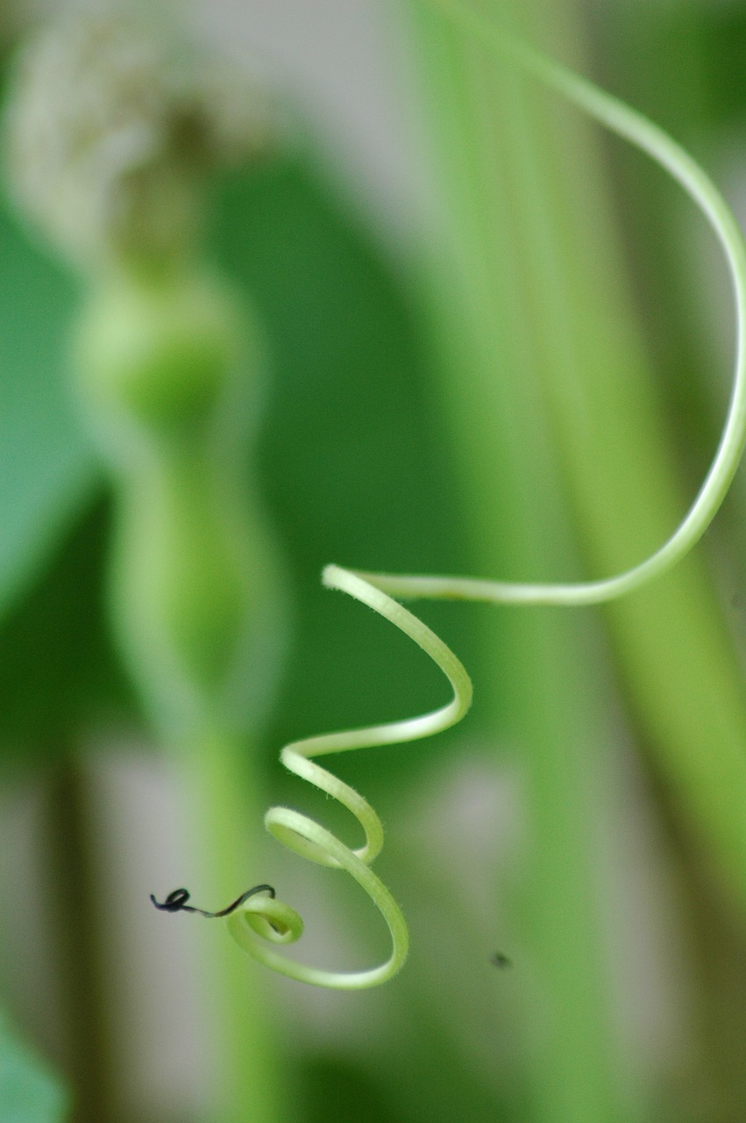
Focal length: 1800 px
Operator: Estimate depth: the dark brown tendril tip. No need to be exact.
Robot: 13 cm.
Operator: depth of the spiral coil of tendril at x=327, y=845
No need to be exact.
Robot: 13 cm.
